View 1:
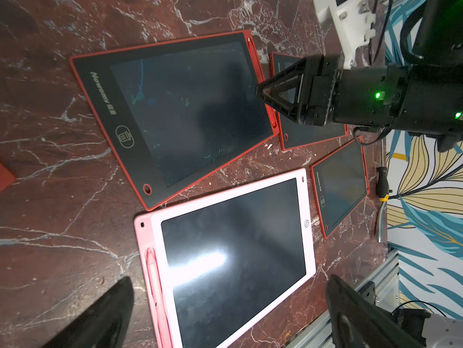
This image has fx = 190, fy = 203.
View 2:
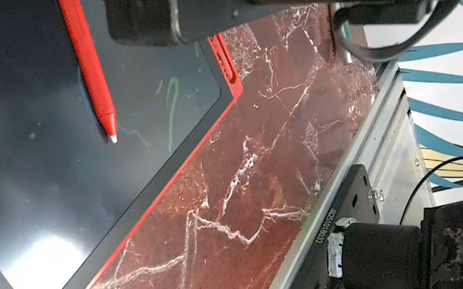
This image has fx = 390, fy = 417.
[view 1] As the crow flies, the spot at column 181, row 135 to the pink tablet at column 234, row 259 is 16.5 centimetres.
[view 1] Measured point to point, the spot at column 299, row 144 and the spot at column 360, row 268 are 36.8 centimetres apart.
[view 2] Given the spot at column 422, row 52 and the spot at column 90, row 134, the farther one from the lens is the spot at column 422, row 52.
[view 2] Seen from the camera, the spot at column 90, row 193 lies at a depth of 17.7 centimetres.
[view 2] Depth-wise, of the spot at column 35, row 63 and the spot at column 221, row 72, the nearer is the spot at column 35, row 63.
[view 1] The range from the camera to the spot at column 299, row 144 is 34.3 centimetres.
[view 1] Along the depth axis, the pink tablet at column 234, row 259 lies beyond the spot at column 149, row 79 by 6.3 centimetres.
